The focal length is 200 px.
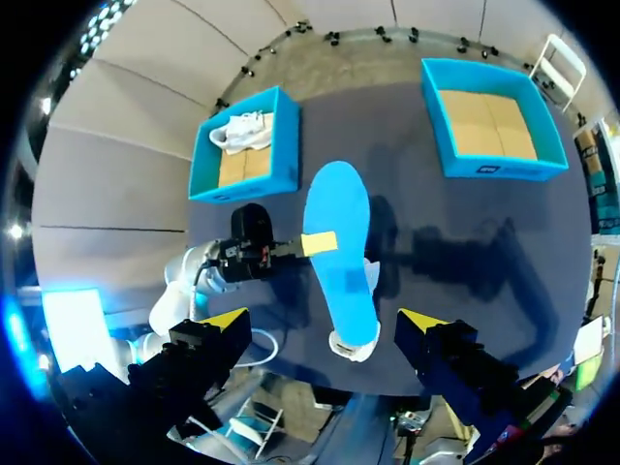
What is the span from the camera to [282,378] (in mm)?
1521

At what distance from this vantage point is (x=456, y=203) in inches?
16.94

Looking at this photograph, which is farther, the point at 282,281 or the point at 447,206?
the point at 282,281

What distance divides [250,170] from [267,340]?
1.957ft

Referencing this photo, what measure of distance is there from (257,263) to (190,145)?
195.0 centimetres

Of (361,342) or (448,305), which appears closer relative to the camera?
(361,342)

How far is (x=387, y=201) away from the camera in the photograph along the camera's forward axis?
496mm

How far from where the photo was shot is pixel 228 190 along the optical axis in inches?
20.78

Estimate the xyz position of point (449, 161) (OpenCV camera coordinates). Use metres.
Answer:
(0.277, -0.170, 0.364)

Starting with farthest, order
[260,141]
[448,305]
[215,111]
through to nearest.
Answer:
[215,111], [260,141], [448,305]

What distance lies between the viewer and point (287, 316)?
0.60m

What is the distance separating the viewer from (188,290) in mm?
296

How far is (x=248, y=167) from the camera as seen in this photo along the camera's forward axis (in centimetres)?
65.3

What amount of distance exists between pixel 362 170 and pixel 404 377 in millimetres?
607

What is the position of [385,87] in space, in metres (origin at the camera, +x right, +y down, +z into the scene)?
(0.190, -0.470, 0.489)

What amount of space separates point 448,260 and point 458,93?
50.5 centimetres

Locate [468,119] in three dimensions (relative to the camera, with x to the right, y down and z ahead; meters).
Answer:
(0.411, -0.338, 0.398)

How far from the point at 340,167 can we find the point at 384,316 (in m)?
0.41

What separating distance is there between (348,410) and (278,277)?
29.67 inches

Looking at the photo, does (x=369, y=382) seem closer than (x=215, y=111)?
Yes

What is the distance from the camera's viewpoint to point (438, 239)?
0.45m

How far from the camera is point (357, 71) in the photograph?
1254 millimetres

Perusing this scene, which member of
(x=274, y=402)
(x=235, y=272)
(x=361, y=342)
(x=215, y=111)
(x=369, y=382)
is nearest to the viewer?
(x=361, y=342)
